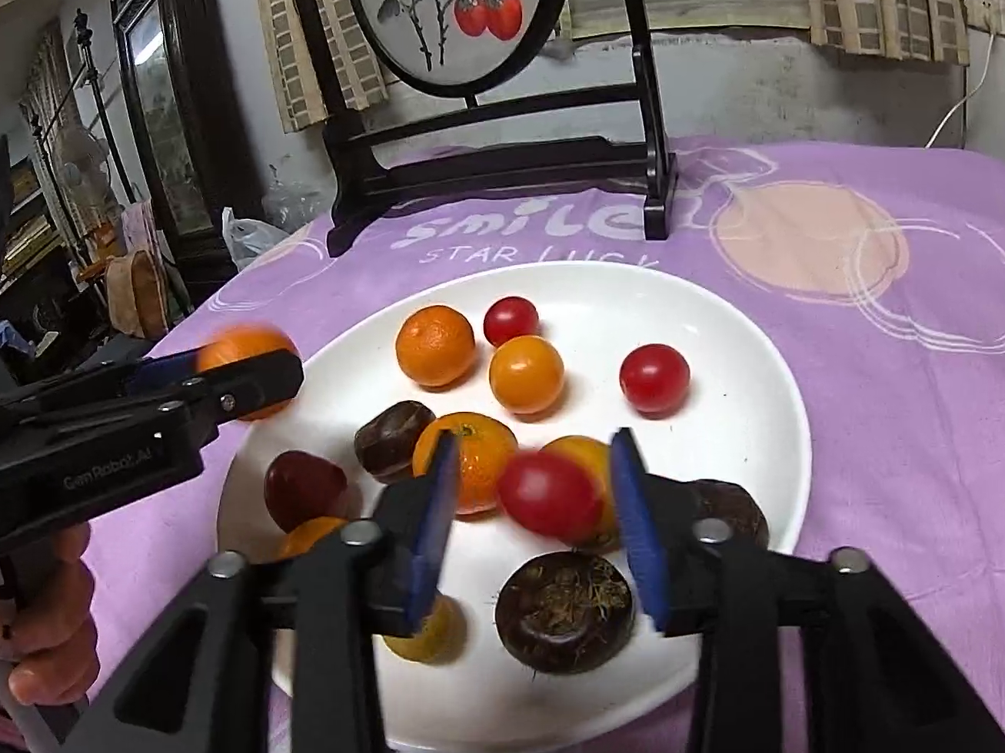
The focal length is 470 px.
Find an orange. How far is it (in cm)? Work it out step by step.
Pixel: (436, 346)
Edges: (407, 375), (464, 317)
Size in pixels = √((464 − 407)² + (375 − 317)²) = 81 px
True size ≈ 4.3 cm
Depth = focal length × true size / size in pixels = 470 × 4.3 / 81 = 25.0 cm
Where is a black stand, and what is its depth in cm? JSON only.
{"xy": [504, 169], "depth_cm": 44.7}
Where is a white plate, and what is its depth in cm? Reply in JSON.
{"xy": [743, 429], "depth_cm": 17.6}
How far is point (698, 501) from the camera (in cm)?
8.8
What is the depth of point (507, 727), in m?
0.100
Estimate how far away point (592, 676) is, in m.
0.111
